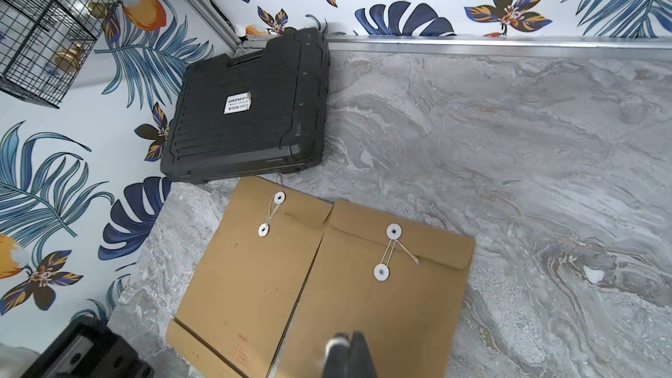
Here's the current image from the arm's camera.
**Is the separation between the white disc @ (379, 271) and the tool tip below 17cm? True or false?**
false

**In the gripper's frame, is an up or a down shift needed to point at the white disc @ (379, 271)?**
down

